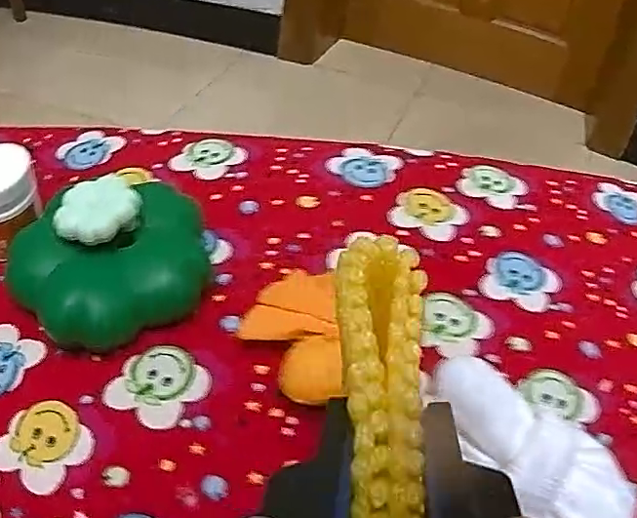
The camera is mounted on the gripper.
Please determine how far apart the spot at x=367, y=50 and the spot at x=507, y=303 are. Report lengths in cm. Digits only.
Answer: 158.8
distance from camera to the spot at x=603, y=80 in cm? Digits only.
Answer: 145.0
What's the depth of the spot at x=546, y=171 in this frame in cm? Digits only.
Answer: 35.5
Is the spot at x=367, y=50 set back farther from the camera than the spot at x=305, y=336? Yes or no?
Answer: yes
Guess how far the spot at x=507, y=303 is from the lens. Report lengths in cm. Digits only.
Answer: 27.0
